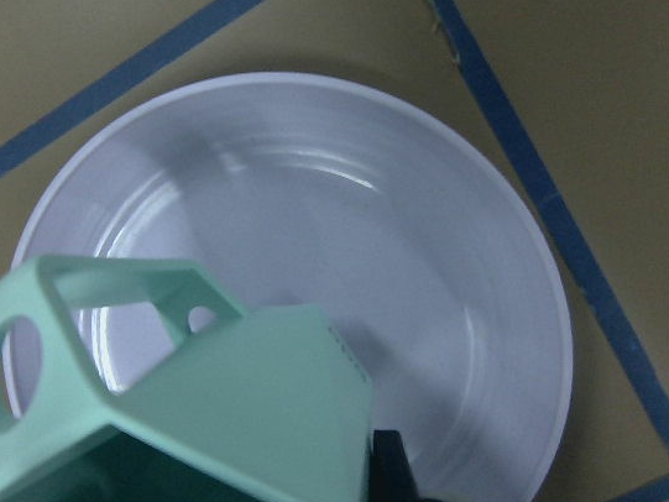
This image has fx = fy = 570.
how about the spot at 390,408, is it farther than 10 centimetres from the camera Yes
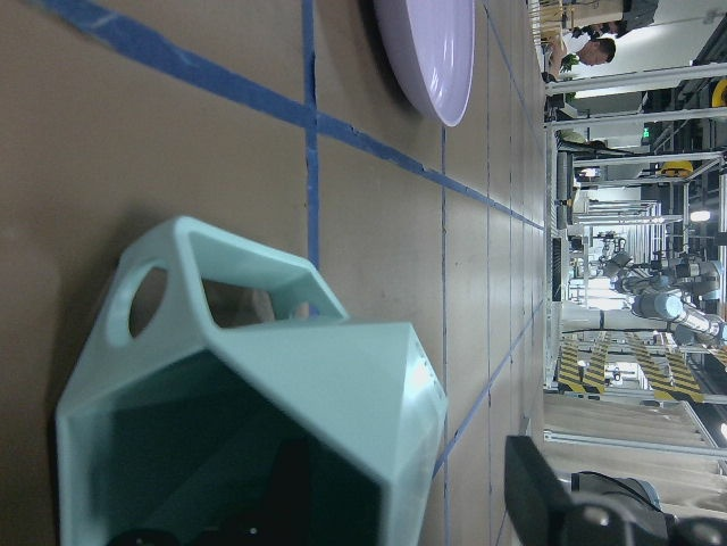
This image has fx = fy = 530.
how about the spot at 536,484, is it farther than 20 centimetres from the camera No
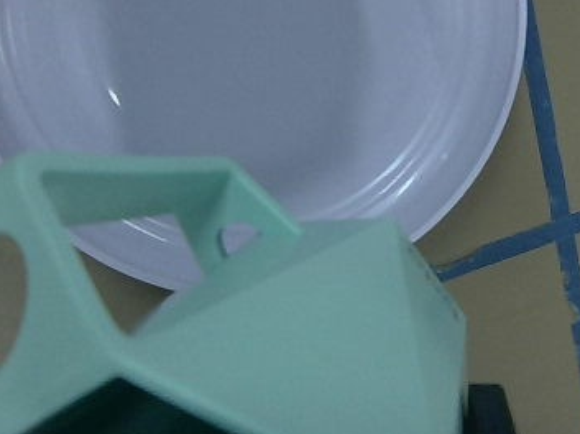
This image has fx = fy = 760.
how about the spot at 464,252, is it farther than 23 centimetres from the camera Yes
